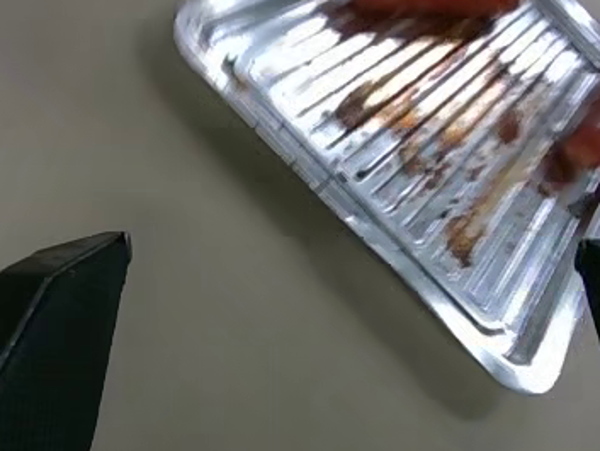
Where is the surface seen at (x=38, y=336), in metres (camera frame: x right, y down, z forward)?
(-0.027, 0.011, 0.069)

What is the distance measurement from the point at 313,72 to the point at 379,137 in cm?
2.8

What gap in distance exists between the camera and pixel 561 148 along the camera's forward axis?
249mm

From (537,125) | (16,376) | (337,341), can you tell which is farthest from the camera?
(537,125)

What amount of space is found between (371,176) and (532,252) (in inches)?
2.41

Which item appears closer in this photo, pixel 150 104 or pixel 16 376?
pixel 16 376

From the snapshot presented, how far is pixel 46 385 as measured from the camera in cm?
7.0

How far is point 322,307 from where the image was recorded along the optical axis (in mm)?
159

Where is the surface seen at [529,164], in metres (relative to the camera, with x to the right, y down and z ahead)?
(0.082, -0.022, 0.237)

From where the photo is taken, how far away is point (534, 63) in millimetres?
276

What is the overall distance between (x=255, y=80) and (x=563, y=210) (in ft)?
0.395

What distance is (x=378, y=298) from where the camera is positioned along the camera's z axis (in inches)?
6.63

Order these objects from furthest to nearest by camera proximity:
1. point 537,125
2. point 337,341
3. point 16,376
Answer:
point 537,125 > point 337,341 > point 16,376

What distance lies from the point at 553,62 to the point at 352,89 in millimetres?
122

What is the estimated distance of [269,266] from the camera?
157mm

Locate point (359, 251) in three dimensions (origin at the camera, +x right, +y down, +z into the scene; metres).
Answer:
(0.015, 0.007, 0.174)

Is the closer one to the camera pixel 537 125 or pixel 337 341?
pixel 337 341

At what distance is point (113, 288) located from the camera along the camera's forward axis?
96 millimetres

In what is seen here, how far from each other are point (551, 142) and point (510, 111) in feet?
0.064

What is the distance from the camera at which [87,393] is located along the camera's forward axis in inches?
3.28

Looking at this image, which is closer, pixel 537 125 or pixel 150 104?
pixel 150 104

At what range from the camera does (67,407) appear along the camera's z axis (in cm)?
7.6

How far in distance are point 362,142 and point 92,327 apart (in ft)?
0.426
